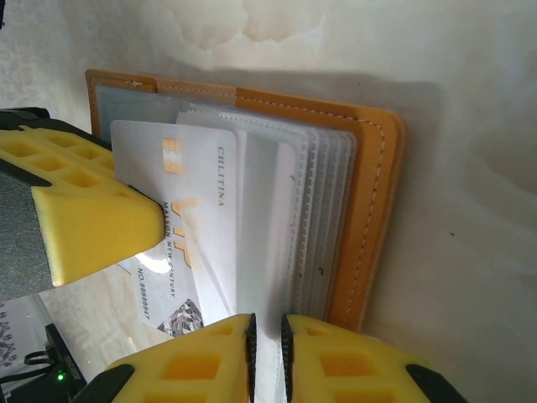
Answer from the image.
**Question:** Measure the gap from the fingertips to the open card holder at (x=377, y=210). Tell me briefly.
**Answer:** About 0.045 m straight-line.

**Question:** Could you estimate how far the credit card at (x=201, y=193) is from the fingertips of the gripper? Tell me briefly.
**Answer:** Close to 0.045 m.

**Question:** how far do my fingers have to go to hit the sleeve at (x=264, y=218), each way
Tell me briefly.
**Answer:** Roughly 0.002 m to the left, 0.033 m up and 0.005 m forward.

